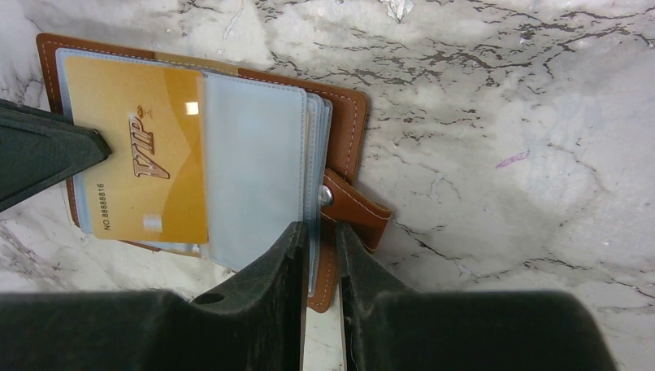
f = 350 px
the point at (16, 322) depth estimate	33 mm
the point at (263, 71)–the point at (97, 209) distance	105 mm
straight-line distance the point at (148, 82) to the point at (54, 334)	134 mm
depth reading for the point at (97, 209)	170 mm
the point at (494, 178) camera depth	121 mm
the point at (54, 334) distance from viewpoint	32 mm
